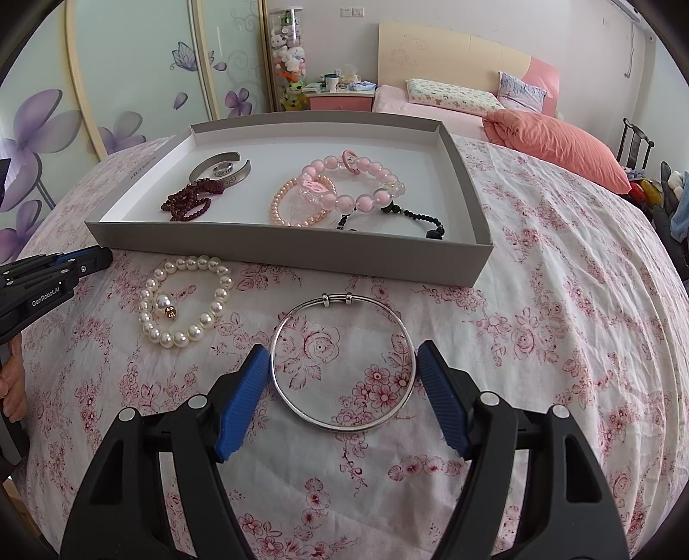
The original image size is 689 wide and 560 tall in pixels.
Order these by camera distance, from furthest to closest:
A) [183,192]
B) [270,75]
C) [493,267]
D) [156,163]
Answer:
1. [270,75]
2. [156,163]
3. [183,192]
4. [493,267]

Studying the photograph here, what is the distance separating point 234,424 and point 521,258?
196 millimetres

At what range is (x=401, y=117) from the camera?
9.82 inches

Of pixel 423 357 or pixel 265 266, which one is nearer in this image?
pixel 423 357

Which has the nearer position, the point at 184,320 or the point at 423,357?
the point at 423,357

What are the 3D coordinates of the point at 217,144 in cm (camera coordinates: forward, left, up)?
(28.7, 16.6, 17.8)

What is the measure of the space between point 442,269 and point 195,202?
203mm

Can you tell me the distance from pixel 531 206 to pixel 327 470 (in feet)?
0.873

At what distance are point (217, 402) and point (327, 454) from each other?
5.2cm

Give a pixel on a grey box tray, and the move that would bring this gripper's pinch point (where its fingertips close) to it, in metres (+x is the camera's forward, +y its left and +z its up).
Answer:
(284,251), offset (0.014, 0.034, 0.052)

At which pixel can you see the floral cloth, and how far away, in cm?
(538, 344), 12.0 cm

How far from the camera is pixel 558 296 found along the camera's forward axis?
0.438 ft

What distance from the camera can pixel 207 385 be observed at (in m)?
0.112

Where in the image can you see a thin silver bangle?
[343, 361]

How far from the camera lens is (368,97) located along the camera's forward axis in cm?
147.1

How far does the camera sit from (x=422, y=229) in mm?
173

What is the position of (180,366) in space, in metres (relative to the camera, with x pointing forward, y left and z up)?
(0.117, 0.087, -0.046)

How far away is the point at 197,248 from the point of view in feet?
0.505

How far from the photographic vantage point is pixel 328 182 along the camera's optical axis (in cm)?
20.6

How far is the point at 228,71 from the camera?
116.9 cm

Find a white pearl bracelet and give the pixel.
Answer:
(185, 301)
